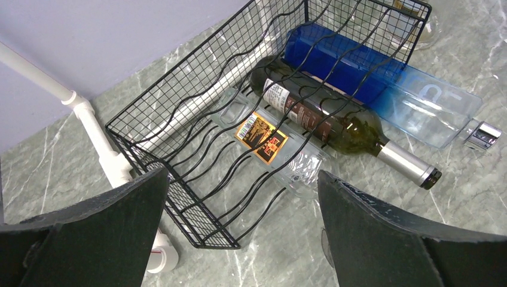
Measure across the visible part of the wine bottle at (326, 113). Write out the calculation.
Real size ~ 29.0 cm
Opposite edges: (254, 67), (435, 182)
Apparent size = sqrt((435 - 254)**2 + (182 - 67)**2) = 214 px
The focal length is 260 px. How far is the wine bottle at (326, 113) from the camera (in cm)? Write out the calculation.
Distance from the camera = focal length * real size / apparent size = 260 * 29.0 / 214 = 35.2 cm
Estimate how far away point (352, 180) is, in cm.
37.7
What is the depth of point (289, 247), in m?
0.359
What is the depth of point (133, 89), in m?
0.546
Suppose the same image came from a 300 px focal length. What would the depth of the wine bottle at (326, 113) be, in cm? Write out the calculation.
Distance from the camera = focal length * real size / apparent size = 300 * 29.0 / 214 = 40.7 cm
